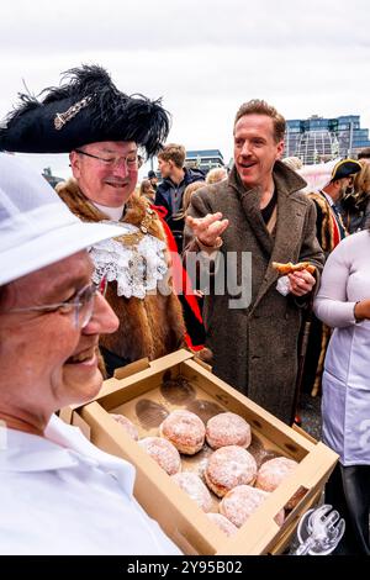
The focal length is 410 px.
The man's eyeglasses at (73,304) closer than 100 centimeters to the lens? yep
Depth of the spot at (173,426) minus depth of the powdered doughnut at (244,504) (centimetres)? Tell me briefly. Roughly 12.3 centimeters farther from the camera.
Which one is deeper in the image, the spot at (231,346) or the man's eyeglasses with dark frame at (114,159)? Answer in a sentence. I think the spot at (231,346).
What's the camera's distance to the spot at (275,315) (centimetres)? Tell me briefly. 116.6 centimeters or so.
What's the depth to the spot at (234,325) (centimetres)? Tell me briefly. Around 117.3 centimeters.
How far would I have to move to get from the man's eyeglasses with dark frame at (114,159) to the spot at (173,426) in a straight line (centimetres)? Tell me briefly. ~58.0 centimeters
